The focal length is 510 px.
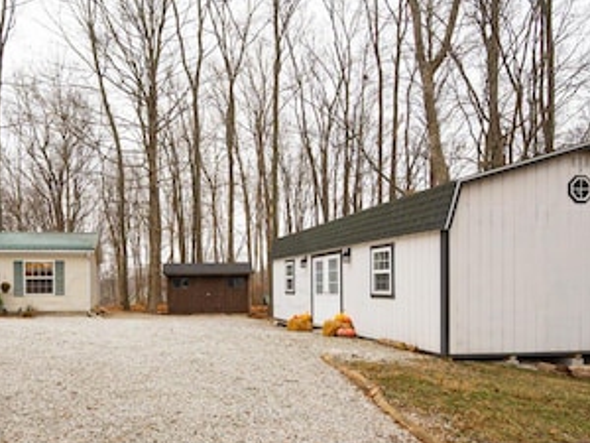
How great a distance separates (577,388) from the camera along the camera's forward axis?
796cm

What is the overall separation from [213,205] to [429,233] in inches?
829

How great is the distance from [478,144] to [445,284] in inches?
555

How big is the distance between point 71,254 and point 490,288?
45.8 ft

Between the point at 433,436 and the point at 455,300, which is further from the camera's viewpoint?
the point at 455,300

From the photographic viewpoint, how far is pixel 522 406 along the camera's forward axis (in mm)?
6252

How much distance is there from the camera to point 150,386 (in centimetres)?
594

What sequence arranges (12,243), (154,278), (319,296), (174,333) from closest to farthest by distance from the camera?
(174,333) < (319,296) < (12,243) < (154,278)

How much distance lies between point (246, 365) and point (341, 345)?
349cm

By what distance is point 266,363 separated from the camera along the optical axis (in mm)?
7992

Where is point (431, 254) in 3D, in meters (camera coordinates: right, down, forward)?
(2.36, 0.69, 10.00)

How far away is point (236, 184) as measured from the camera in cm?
3045

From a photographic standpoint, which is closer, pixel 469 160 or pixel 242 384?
pixel 242 384

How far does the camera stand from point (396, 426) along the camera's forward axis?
5196 mm

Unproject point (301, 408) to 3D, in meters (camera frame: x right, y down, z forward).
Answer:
(0.05, 2.07, 5.51)

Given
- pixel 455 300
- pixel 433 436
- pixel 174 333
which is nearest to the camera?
pixel 433 436

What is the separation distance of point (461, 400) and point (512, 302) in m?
4.32

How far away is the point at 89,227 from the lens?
99.1 feet

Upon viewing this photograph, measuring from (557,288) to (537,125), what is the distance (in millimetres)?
10587

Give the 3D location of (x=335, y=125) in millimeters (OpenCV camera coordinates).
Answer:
(1613, -4517, 26651)

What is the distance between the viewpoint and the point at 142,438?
4.21 m

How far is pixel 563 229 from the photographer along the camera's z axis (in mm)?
10506

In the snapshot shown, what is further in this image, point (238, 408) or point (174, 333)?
point (174, 333)
